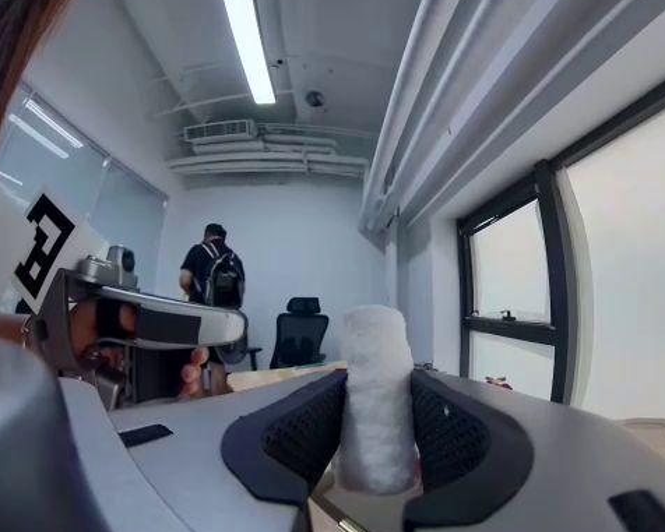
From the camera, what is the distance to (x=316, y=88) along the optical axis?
79.83 inches

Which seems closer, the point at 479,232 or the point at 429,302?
the point at 479,232

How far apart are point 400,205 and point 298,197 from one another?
151.6 cm

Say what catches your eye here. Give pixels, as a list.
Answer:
- white roll [376, 395]

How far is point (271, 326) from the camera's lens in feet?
8.925

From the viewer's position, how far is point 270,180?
307.4 centimetres

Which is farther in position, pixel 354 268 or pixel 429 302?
pixel 354 268

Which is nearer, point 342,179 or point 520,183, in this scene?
point 520,183

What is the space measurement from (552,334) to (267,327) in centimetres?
284.3

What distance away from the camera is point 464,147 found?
1046mm

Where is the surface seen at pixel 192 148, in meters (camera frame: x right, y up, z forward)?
(-2.265, 1.804, 2.890)

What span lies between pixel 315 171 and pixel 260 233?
1.129 meters

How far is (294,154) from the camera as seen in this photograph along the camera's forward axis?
247.9 centimetres

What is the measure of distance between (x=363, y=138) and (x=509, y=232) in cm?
244.7

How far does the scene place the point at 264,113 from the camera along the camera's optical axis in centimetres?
259.4

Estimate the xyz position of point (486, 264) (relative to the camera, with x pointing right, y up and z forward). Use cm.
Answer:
(112.3, 1.3, 128.9)

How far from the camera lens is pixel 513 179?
35.87 inches

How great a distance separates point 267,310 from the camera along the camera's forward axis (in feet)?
9.046
